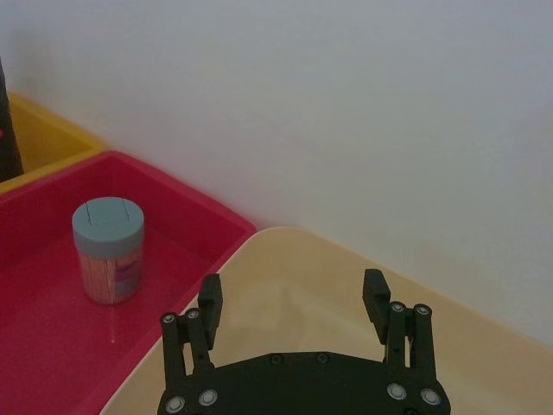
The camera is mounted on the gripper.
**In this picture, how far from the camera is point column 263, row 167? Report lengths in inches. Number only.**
12.0

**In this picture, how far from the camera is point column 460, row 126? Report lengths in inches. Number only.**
8.8

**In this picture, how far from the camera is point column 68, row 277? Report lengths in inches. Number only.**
11.2

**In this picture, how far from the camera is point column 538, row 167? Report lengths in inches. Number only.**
8.4

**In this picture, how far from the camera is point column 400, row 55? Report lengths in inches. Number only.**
8.6

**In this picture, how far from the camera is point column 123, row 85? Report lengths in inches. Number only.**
12.7

